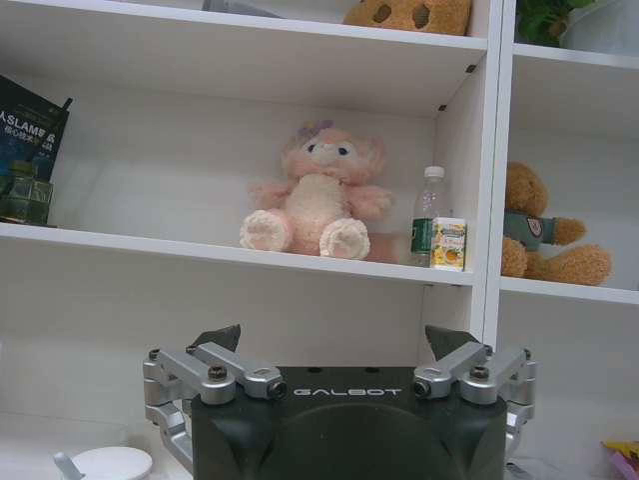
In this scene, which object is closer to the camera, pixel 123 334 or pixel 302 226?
pixel 302 226

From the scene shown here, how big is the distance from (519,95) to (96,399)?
96.7 cm

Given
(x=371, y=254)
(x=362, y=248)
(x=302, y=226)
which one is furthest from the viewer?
(x=371, y=254)

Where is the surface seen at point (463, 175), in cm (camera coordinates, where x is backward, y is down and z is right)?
(-62.0, -10.7, 23.7)

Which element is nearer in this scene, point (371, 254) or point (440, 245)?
point (440, 245)

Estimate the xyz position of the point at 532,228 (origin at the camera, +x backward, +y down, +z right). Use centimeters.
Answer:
(-69.7, -2.5, 39.2)

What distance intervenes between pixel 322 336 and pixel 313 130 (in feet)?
1.29

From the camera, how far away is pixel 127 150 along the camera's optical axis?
0.80m

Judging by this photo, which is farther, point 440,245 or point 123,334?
point 123,334

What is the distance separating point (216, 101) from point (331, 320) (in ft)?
1.66

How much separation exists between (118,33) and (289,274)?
0.50m

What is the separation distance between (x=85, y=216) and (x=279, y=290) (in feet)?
1.38

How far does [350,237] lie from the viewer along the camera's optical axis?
1.829 feet

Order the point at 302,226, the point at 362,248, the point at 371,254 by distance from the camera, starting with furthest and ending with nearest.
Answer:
1. the point at 371,254
2. the point at 302,226
3. the point at 362,248

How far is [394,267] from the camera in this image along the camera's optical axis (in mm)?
540

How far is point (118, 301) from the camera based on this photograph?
77.0cm

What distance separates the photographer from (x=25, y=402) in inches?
29.62

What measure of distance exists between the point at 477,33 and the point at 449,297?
42.4cm

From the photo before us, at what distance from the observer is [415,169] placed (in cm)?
79.7

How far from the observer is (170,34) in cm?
61.1

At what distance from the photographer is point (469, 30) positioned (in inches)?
25.50

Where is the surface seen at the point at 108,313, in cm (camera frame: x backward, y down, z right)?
(-76.7, 14.0, -40.7)

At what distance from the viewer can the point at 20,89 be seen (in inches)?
27.57
